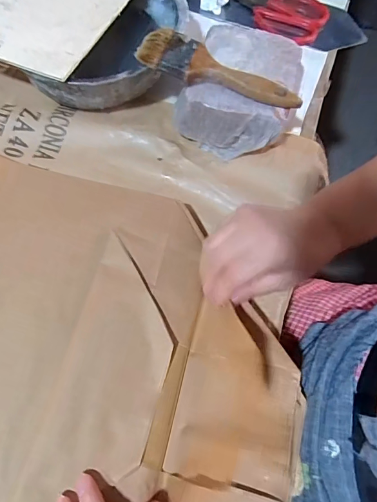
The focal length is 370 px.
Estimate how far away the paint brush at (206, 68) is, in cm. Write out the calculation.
Opposite edges: (143, 41), (299, 107)
Physical span across the view: about 17.7 cm
Span in the image = sqrt((299 - 143)^2 + (107 - 41)^2) = 169 px
Depth = focal length * physical span / span in the image = 370 * 17.7 / 169 = 38.8 cm
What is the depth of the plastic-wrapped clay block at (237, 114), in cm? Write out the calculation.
Opposite edges: (273, 34), (218, 156)
Physical span across the view: about 15.8 cm
Span in the image = sqrt((273 - 218)^2 + (156 - 34)^2) = 134 px
Depth = focal length * physical span / span in the image = 370 * 15.8 / 134 = 43.6 cm
